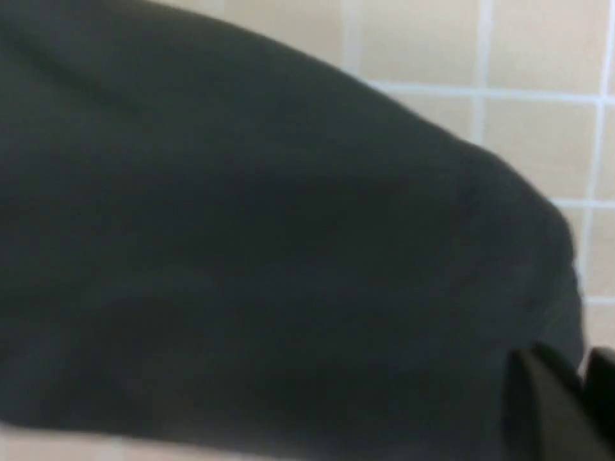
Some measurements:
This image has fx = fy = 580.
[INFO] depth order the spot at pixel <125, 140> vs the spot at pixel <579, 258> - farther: the spot at pixel <579, 258>
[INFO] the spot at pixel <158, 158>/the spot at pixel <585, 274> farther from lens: the spot at pixel <585, 274>
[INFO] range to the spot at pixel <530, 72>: 20.5 centimeters
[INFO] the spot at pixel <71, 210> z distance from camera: 18.8 centimeters
